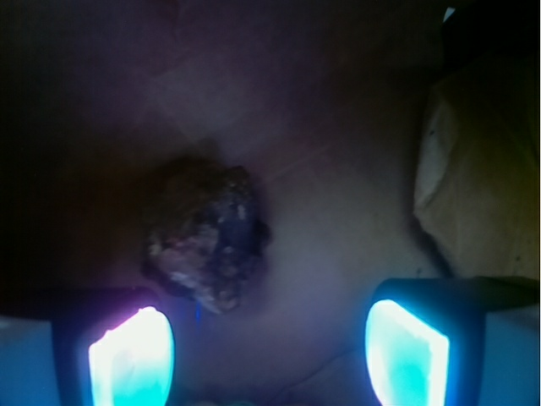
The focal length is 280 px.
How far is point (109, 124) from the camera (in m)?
0.086
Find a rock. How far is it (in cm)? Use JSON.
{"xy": [205, 234], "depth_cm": 6.4}
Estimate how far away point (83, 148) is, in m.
0.086
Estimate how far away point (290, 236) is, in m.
0.090
